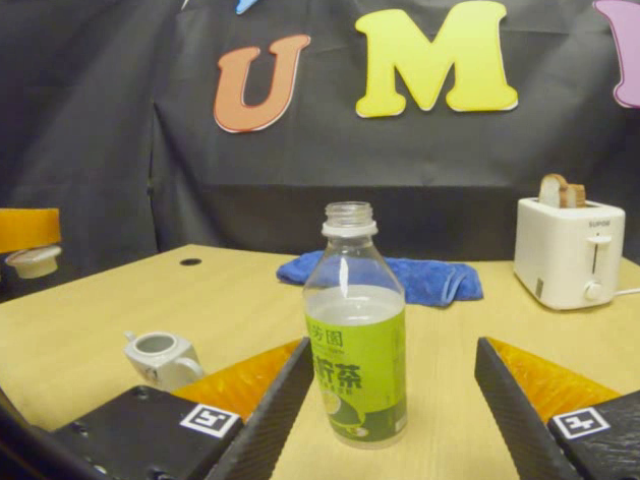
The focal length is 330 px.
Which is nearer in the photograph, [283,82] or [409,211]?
[409,211]

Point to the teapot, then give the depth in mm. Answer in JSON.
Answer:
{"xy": [159, 357], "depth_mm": 252}

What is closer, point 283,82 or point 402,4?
point 402,4

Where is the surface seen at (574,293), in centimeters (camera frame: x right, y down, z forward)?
(33.4, 9.7, 34.1)

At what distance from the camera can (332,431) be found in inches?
9.13

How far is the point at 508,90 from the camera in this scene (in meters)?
0.495

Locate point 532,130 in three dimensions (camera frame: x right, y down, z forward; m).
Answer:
(0.394, -0.231, 0.488)

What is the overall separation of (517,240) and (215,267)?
0.637 meters

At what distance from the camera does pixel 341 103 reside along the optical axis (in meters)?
0.694

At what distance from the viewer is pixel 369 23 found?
0.625 meters

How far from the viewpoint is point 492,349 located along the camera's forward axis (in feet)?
0.403

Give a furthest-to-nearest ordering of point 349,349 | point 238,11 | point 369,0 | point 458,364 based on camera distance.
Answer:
point 238,11 > point 369,0 > point 458,364 > point 349,349

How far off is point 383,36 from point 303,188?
45.7 centimetres

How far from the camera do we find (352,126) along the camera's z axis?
0.688m

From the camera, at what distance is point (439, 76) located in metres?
0.566

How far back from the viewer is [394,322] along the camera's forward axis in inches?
7.10

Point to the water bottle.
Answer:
[357,335]

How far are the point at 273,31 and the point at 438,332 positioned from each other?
0.969 m

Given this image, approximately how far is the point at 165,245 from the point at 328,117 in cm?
77.1
